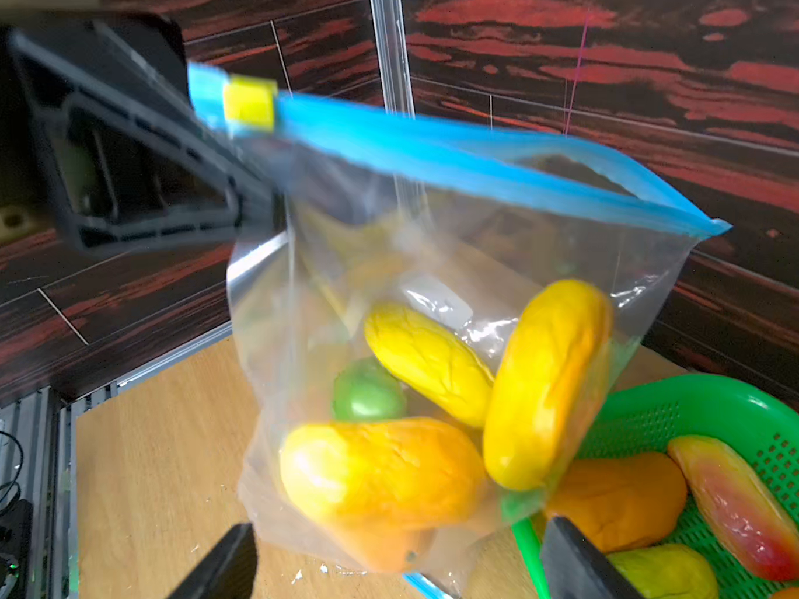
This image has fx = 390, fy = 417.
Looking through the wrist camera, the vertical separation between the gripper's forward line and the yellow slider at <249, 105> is 89mm up.
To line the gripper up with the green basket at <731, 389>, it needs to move 307mm to the right.
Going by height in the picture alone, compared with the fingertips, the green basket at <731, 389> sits higher.
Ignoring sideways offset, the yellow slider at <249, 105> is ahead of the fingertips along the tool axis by 64mm.
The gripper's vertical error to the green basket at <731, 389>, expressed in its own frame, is 124mm down.
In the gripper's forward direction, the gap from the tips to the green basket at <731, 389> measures 231mm.
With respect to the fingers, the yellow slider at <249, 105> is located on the left.
